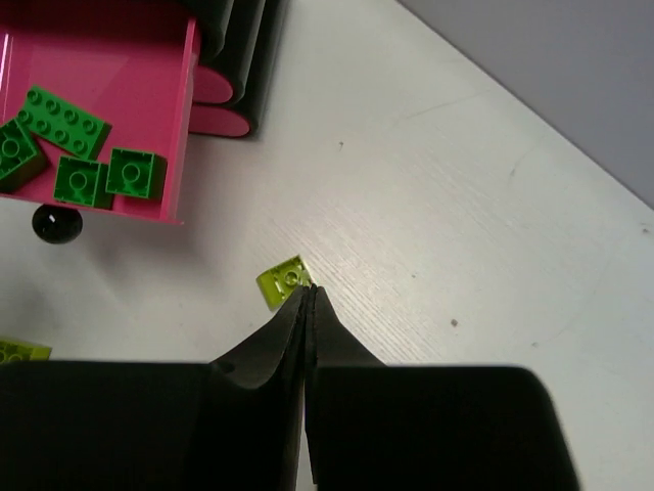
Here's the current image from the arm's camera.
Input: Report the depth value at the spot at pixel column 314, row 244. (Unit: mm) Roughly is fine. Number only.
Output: 389
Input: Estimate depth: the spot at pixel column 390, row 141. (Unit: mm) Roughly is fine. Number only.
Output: 411
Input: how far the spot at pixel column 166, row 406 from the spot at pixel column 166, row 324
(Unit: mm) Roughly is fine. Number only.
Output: 377
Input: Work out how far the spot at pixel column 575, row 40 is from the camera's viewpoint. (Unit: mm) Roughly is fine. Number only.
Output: 325
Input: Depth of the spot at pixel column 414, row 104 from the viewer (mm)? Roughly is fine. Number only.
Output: 419
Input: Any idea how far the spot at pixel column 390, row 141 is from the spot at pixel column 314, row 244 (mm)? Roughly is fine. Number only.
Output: 134
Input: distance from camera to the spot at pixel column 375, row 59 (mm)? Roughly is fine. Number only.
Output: 434
